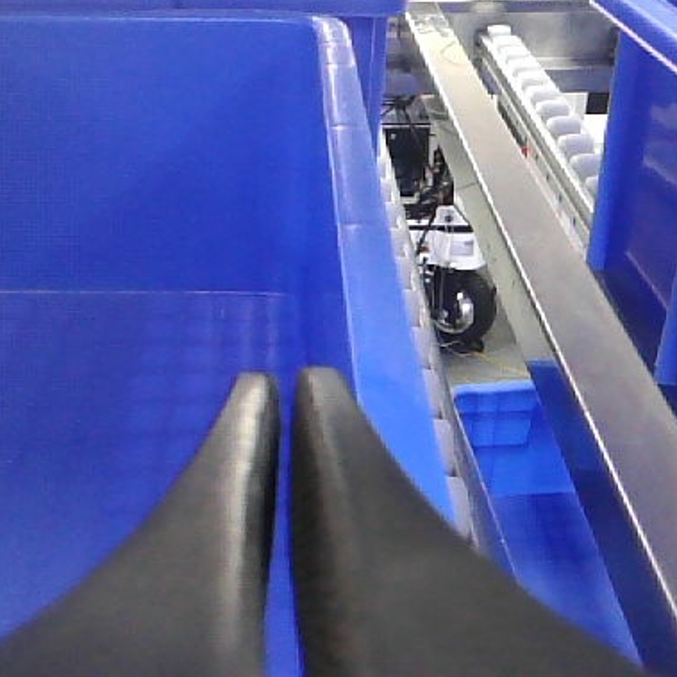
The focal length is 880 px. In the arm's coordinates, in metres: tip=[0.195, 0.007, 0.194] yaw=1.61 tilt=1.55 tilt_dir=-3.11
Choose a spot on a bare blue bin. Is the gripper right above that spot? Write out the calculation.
Bare blue bin: pixel (6, 177)
Spot straight below the gripper: below the image
Gap right in the image ≈ -0.138 m
Gap up in the image ≈ 0.326 m
Image right, in the arm's axes = (cos(yaw), sin(yaw)) = (cos(1.61), sin(1.61)) = (-0.039, 0.999)
Image up, in the arm's axes = (-sin(yaw), cos(yaw)) = (-0.999, -0.039)
Move = gap right × image right + gap up × image up = -0.138 × (-0.039, 0.999) + 0.326 × (-0.999, -0.039) = (-0.320, -0.151) m
Target = tip + move = (0.195, 0.007) + (-0.320, -0.151) = (-0.125, -0.144) m
Length of the move = √((-0.320)² + (-0.151)²) = 0.354 m
Lined up (within 0.02 m)? 0.354 ≥ 0.02, so no
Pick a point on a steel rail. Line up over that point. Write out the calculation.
Steel rail: pixel (577, 356)
Spot straight below the gripper: below the image
Gap right in the image ≈ 0.133 m
Gap up in the image ≈ 0.237 m
Image right, in the arm's axes = (cos(yaw), sin(yaw)) = (cos(1.61), sin(1.61)) = (-0.039, 0.999)
Image up, in the arm's axes = (-sin(yaw), cos(yaw)) = (-0.999, -0.039)
Move = gap right × image right + gap up × image up = 0.133 × (-0.039, 0.999) + 0.237 × (-0.999, -0.039) = (-0.242, 0.124) m
Target = tip + move = (0.195, 0.007) + (-0.242, 0.124) = (-0.047, 0.131) m
Length of the move = √((-0.242)² + 0.124²) = 0.272 m
Lined up before moving (within 0.02 m)? 0.272 ≥ 0.02, so no
